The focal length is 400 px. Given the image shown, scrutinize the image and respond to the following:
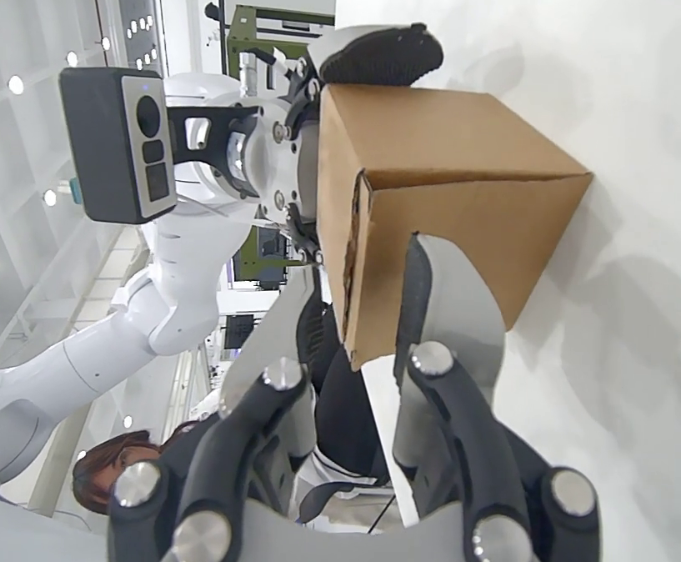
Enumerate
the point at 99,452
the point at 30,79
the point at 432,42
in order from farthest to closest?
the point at 30,79 > the point at 99,452 > the point at 432,42

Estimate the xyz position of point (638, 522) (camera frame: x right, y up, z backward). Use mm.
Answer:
(89, -73, -108)

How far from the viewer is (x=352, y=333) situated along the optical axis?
0.153m

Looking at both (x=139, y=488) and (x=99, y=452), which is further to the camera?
(x=99, y=452)

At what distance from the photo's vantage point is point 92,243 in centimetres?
624.9

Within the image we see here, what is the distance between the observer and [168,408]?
563.9cm

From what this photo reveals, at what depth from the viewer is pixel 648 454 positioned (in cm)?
10.4

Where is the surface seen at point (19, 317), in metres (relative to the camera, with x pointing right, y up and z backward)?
(-3.956, -0.440, -5.019)

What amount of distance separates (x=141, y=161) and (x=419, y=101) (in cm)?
12.7

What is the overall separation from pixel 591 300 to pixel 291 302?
9.7 cm

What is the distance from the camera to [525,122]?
0.487 feet

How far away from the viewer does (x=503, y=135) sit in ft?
0.448

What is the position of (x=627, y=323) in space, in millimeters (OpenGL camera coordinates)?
(86, -13, -110)

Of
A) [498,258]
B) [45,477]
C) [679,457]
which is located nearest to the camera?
[679,457]

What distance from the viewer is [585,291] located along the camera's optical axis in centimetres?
12.5

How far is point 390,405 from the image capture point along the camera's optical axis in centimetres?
40.0

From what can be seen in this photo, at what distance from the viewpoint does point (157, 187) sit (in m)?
0.197

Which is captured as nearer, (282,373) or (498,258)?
(282,373)

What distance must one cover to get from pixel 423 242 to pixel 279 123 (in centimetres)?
15.0

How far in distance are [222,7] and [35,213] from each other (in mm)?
5218

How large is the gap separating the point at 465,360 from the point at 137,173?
16.5 cm

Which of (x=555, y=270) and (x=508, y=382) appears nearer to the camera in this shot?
(x=555, y=270)

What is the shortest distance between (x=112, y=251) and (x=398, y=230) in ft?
24.463
